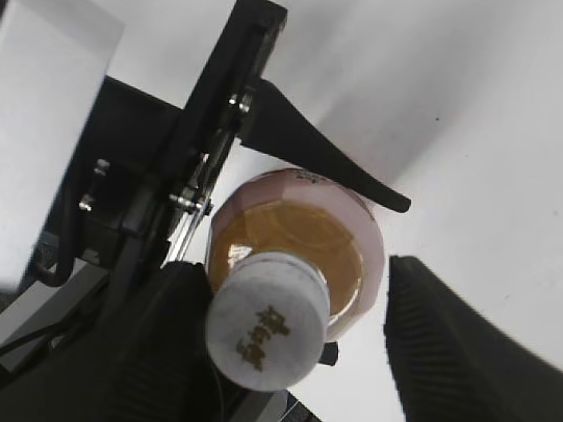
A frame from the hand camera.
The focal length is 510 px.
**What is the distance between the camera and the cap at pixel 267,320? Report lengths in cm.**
12.2 cm

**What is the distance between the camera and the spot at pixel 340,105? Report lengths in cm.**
32.3 cm

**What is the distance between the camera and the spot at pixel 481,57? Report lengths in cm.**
30.2 cm

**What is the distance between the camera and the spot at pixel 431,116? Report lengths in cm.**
31.4 cm

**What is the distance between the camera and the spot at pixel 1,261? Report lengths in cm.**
11.6 cm

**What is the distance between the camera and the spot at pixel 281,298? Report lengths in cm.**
12.1 cm

